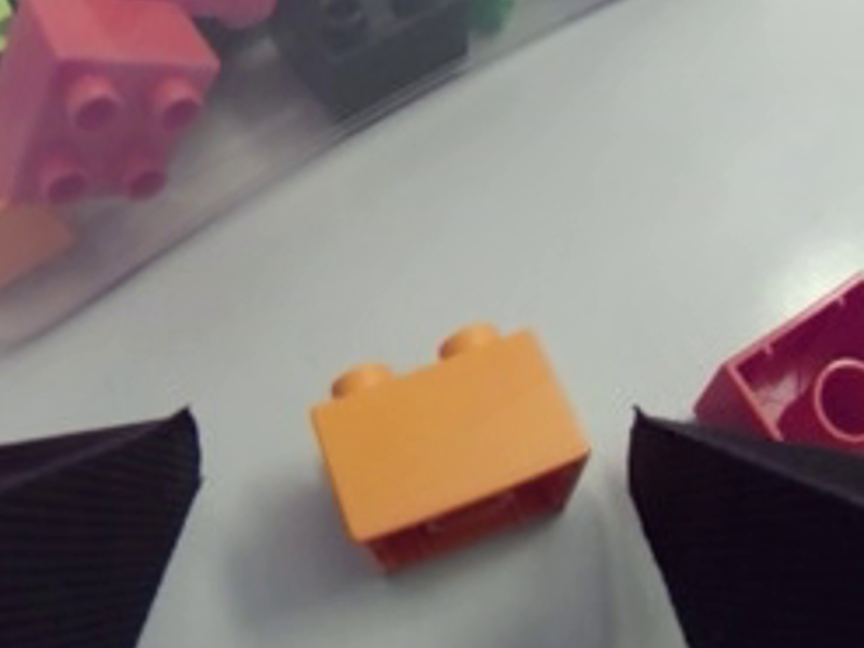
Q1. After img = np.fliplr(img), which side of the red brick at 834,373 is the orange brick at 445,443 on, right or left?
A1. right

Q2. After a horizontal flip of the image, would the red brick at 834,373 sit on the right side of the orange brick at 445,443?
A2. no

